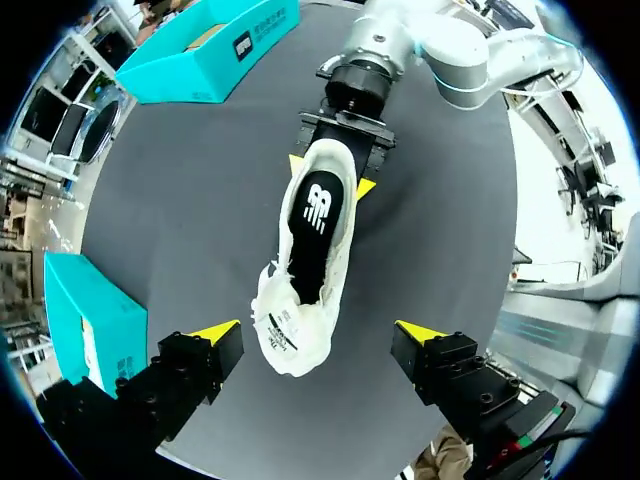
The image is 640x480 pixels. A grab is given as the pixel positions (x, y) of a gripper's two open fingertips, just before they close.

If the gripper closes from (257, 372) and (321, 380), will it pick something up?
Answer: No

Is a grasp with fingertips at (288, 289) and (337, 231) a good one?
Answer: No

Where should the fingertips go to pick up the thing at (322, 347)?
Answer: [[266, 267], [349, 287]]

